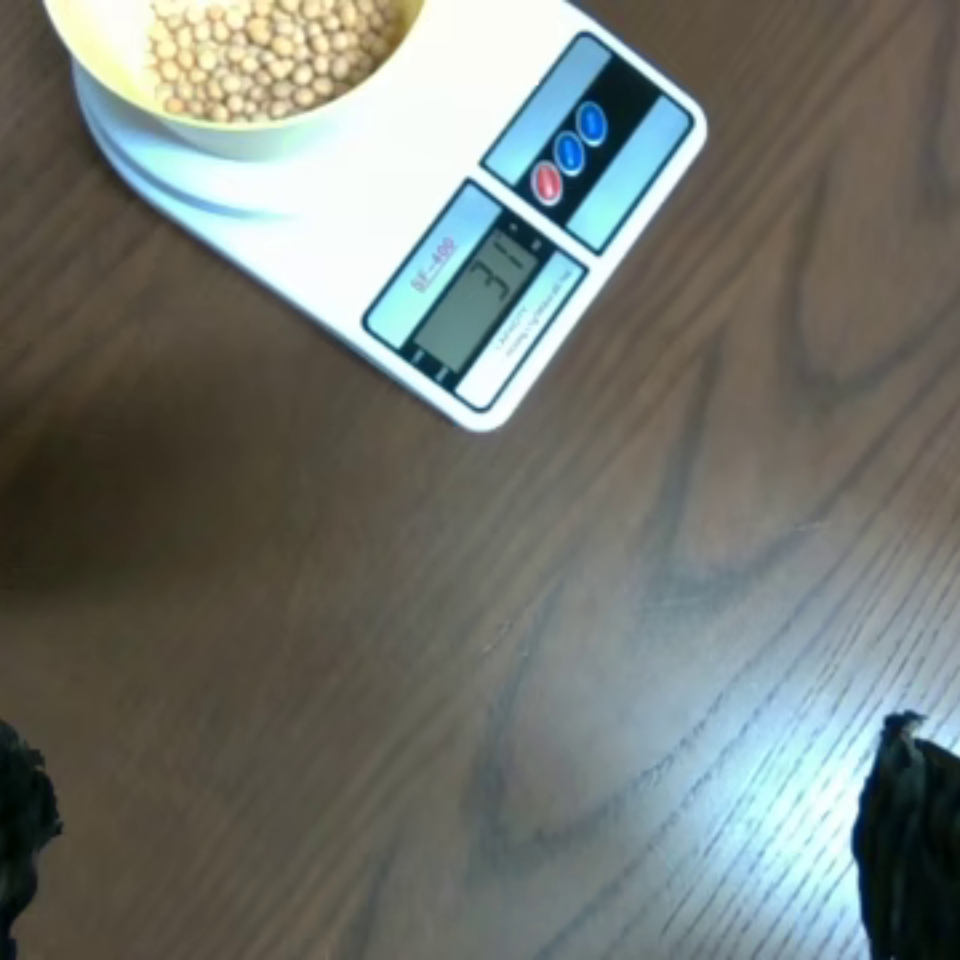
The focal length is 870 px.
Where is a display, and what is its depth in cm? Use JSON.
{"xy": [492, 281], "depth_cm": 31.2}
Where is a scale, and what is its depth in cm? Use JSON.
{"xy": [438, 228], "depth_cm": 31.0}
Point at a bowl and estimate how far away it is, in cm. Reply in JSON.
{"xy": [220, 137], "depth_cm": 25.7}
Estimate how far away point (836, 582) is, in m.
0.321
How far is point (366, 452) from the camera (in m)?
0.321
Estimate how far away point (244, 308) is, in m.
0.326
